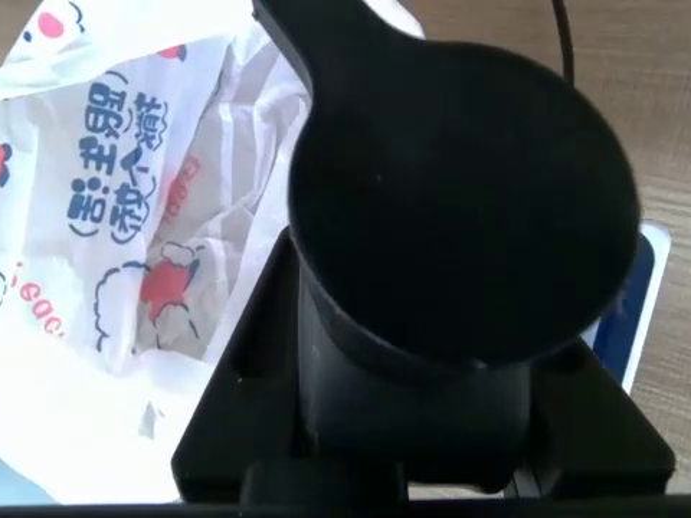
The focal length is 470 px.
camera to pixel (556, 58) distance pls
approx. 10.4 inches
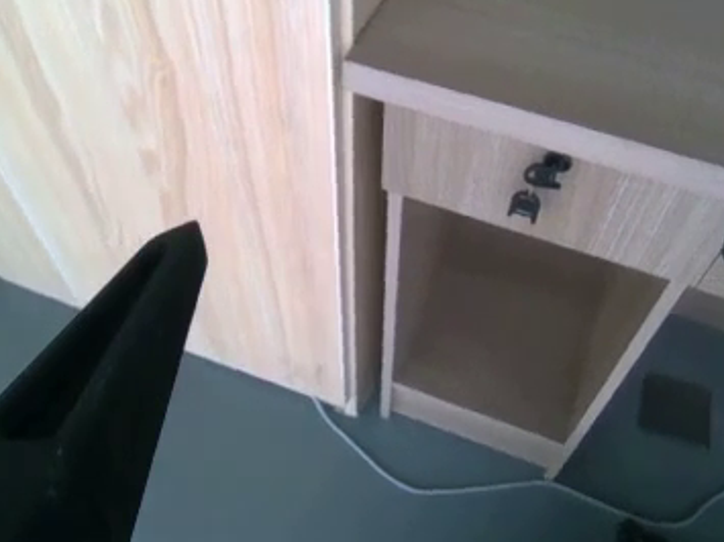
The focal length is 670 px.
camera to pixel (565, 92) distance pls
approx. 19.5 inches
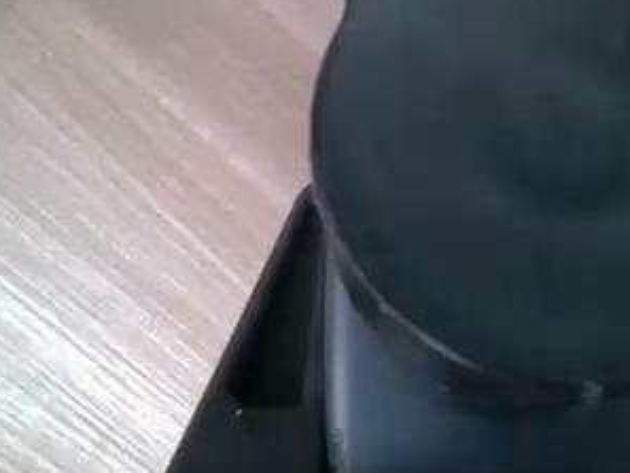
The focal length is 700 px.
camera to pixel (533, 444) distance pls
approx. 2.6 inches
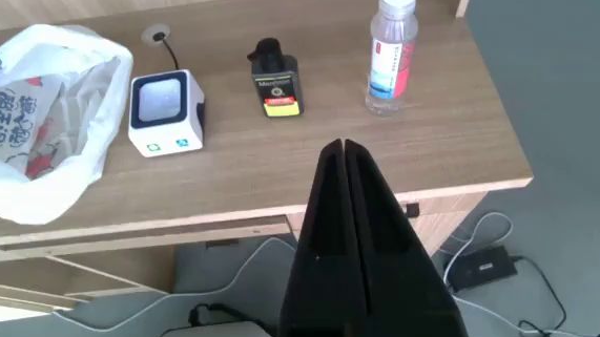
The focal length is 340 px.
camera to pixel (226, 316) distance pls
approx. 44.4 inches
